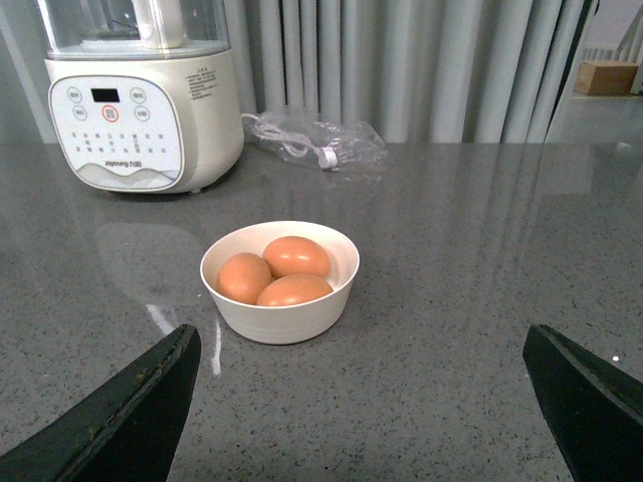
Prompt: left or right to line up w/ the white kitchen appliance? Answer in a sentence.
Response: With the gripper as reference, the white kitchen appliance sits to the left.

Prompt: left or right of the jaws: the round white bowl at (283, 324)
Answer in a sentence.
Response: To center on the round white bowl, the arm must translate left.

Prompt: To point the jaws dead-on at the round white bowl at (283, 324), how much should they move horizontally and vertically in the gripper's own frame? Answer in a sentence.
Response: Aligning the claw with the round white bowl at (283, 324) in the gripper frame takes 34mm to the left and 106mm down.

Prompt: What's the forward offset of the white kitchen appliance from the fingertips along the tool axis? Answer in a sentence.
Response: Only counting the approach direction, the white kitchen appliance is forward of the fingertip plane by 366mm.

